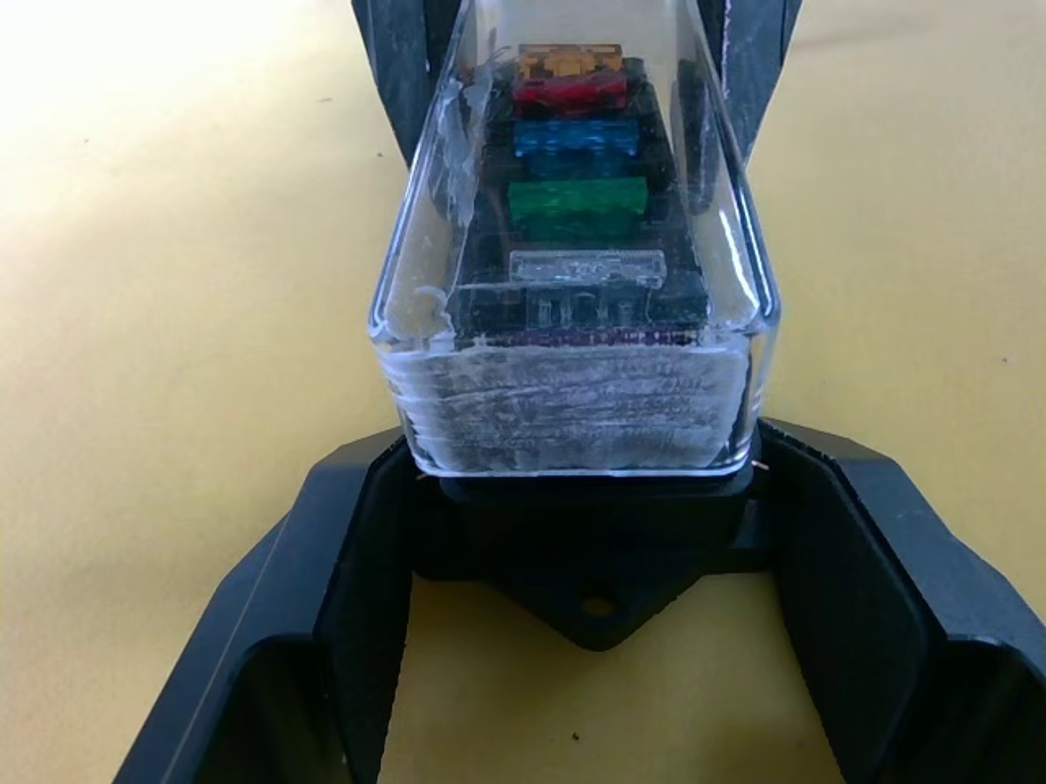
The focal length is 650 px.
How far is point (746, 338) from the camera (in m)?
0.072
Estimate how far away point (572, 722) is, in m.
0.083
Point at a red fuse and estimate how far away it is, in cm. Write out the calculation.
Pixel: (558, 97)
Opposite edges: (513, 102), (625, 89)
Span in the image = √((625 - 513)² + (102 - 89)²) = 113 px
True span ≈ 1.8 cm
Distance from the camera = focal length · true span / span in the image = 650 · 1.8 / 113 = 10.4 cm
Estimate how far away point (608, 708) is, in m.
0.084
